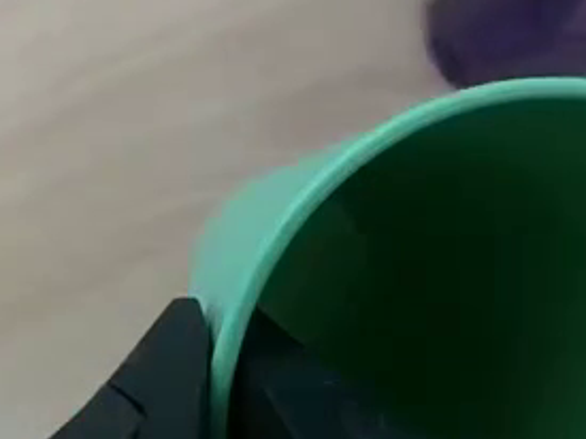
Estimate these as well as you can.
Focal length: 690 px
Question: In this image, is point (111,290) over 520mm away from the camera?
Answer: No.

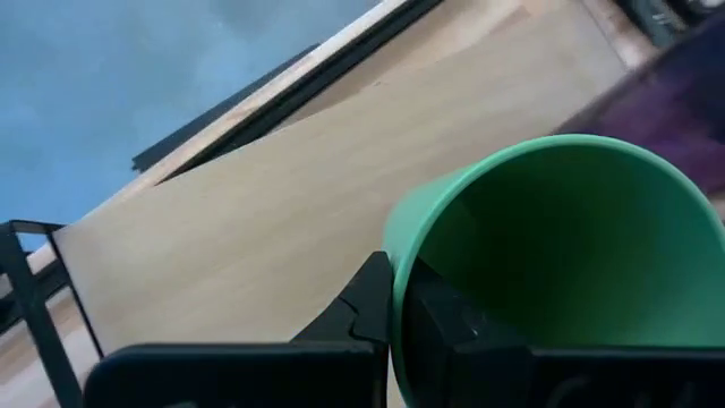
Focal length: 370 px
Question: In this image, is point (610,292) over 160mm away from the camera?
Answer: No.

